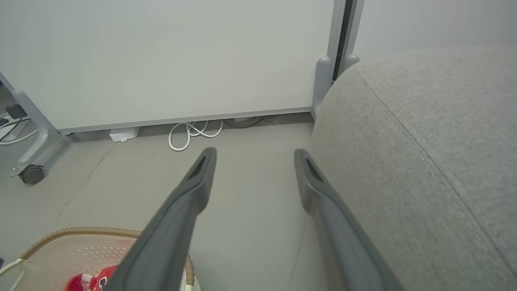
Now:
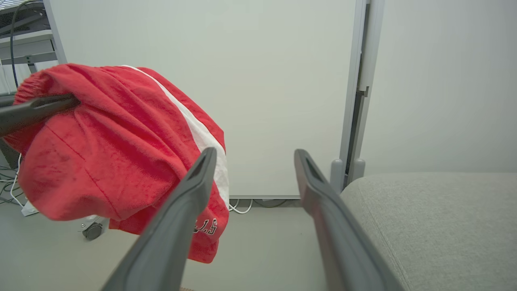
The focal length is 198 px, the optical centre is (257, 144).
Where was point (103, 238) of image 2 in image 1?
[48, 180]
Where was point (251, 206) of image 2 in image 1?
[222, 128]
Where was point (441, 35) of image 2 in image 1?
out of view
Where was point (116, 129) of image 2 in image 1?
out of view
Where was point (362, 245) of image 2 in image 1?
on the gripper
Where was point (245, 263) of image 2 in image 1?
[215, 189]
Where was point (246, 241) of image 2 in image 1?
[217, 166]
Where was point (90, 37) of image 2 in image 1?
out of view
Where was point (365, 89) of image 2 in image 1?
out of view
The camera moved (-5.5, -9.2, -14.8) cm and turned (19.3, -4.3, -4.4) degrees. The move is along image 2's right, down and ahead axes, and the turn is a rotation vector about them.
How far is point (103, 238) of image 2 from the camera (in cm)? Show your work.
Match in image 1: (48, 180)
Lens distortion: too large to triangulate
Depth by eye ≈ 75.1 cm
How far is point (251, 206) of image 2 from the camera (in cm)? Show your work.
Match in image 1: (222, 128)
Lens distortion: small
Without the rotation = (222, 128) rotated by (-19.3, 4.3, 4.4) degrees = (235, 193)
Disparity in x = 235 - 251 = -16 px
Pixels from centre = 235 - 257 = -22 px
Depth = (focal length · move right - pixels from centre · move ahead) / disparity = (198 · (-5.5) - (-22) · (-14.8)) / (-16) = (-1089 - 325.6) / (-16) = -1414.6 / (-16) = 88.4 cm
